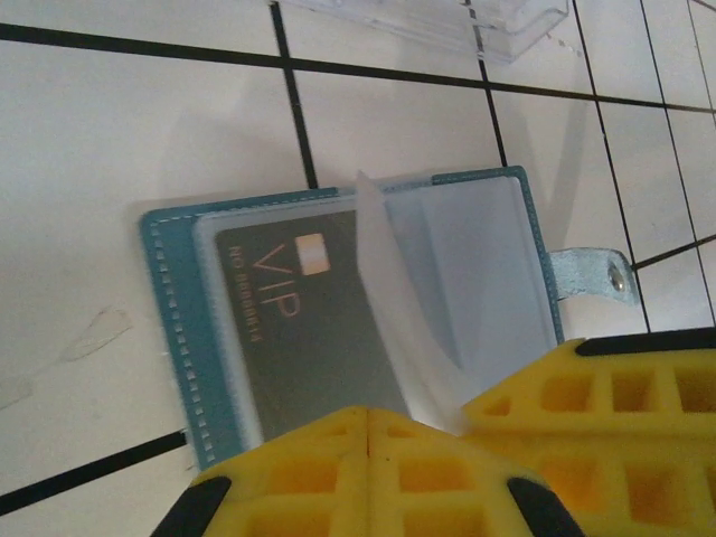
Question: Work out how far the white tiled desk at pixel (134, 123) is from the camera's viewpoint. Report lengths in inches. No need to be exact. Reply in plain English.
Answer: From the viewpoint of this photo, the white tiled desk at pixel (134, 123) is 4 in away.

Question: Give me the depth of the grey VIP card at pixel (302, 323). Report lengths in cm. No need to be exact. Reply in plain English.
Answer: The range from the camera to the grey VIP card at pixel (302, 323) is 13 cm.

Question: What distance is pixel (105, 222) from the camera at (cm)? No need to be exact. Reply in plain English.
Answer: In camera coordinates, pixel (105, 222) has a depth of 10 cm.

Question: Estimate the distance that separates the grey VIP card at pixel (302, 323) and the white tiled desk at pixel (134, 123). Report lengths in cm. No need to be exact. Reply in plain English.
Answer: Straight-line distance, the grey VIP card at pixel (302, 323) to the white tiled desk at pixel (134, 123): 7 cm.

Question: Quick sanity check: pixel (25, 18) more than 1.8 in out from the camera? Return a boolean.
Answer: True

